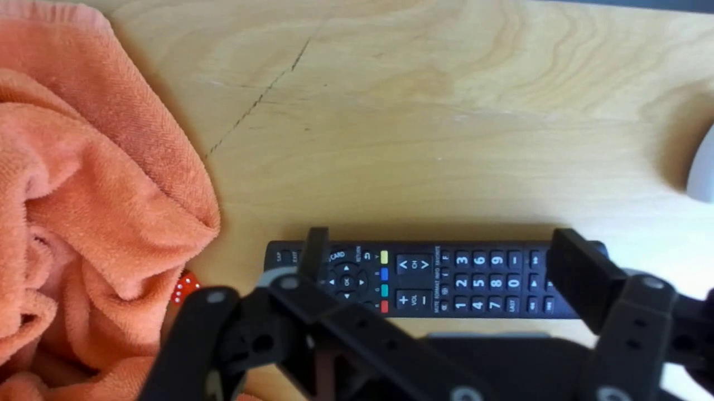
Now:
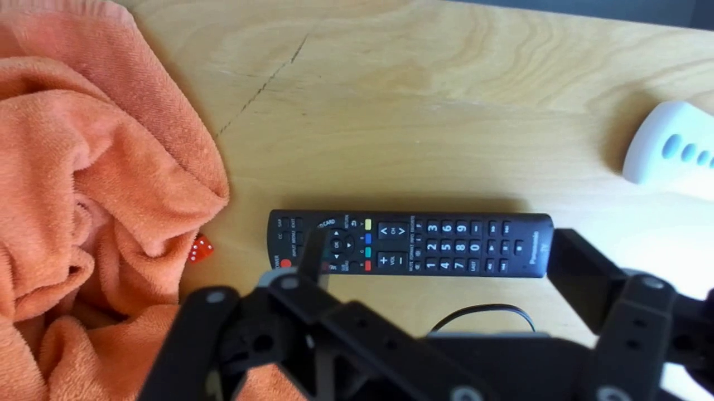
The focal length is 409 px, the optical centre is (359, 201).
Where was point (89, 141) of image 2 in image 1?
[49, 163]
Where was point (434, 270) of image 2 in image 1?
[465, 311]
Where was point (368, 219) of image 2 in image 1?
[384, 251]
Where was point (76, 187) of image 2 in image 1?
[31, 219]
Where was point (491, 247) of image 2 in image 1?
[533, 282]
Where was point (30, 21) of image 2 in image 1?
out of view
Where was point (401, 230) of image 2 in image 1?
[424, 264]
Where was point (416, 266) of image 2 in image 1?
[443, 307]
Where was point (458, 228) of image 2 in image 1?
[493, 260]
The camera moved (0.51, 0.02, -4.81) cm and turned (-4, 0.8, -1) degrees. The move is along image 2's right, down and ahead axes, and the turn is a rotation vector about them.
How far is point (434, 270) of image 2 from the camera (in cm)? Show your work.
Match in image 1: (465, 311)
Lens distortion: small
Without the rotation = (465, 311) rotated by (4, -0.8, 1) degrees = (456, 282)
Disparity in x = 456 − 434 = 22 px
Pixels from centre = 456 − 359 = 97 px
Depth = (focal length × move right − pixels from centre × move ahead) / disparity = (409 × 0.51 − 97 × (-4.81)) / 22 = (208.59 − (-466.57)) / 22 = 675.16 / 22 = 30.7 cm
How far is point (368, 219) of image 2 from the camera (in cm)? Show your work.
Match in image 1: (384, 251)
Lens distortion: small
Without the rotation = (384, 251) rotated by (4, -0.8, 1) degrees = (378, 223)
Disparity in x = 378 − 368 = 10 px
Pixels from centre = 378 − 359 = 19 px
Depth = (focal length × move right − pixels from centre × move ahead) / disparity = (409 × 0.51 − 19 × (-4.81)) / 10 = (208.59 − (-91.39)) / 10 = 299.98 / 10 = 30.0 cm
